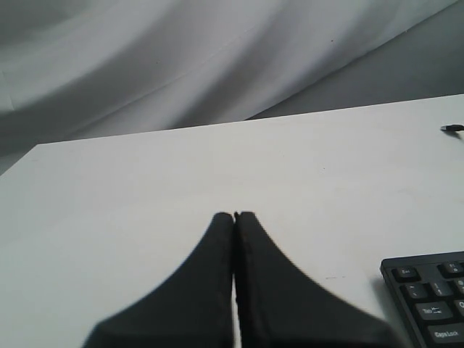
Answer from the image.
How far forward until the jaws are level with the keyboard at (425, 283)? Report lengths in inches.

The fingertips would come level with the keyboard at (425, 283) after a forward move of 4.8 in.

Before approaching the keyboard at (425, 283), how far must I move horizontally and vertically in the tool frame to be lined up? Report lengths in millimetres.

To line the gripper up with the keyboard at (425, 283) in its own frame, it should move 147 mm right and 113 mm down.

